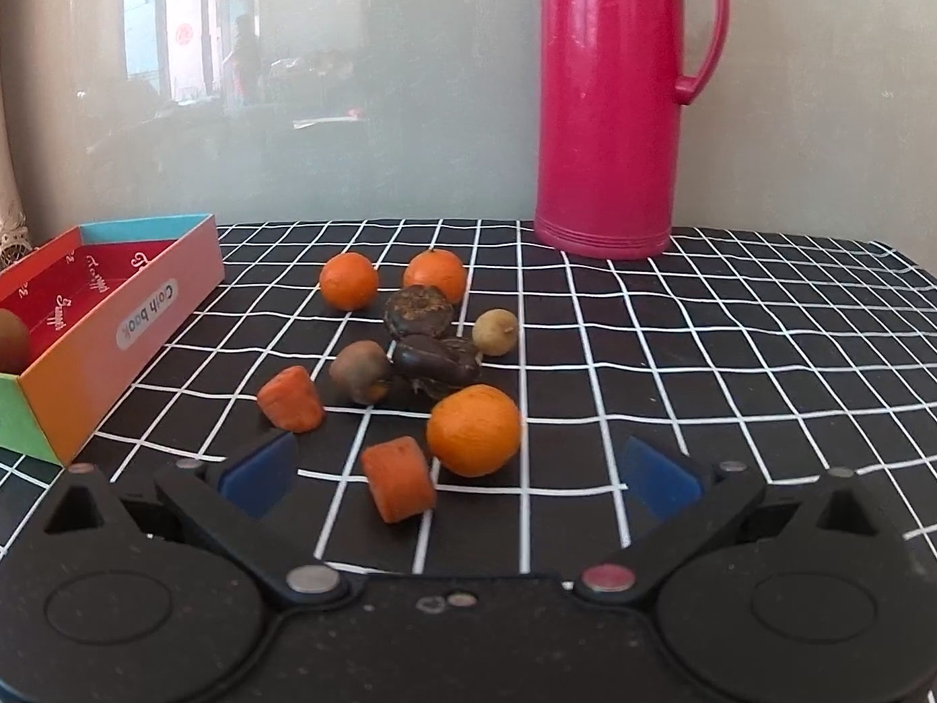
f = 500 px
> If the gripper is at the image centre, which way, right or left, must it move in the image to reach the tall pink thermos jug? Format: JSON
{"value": "right"}
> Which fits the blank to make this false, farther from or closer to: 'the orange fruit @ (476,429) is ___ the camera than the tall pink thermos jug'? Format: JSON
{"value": "farther from"}
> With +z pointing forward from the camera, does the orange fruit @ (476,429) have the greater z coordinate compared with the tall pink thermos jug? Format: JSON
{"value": "no"}
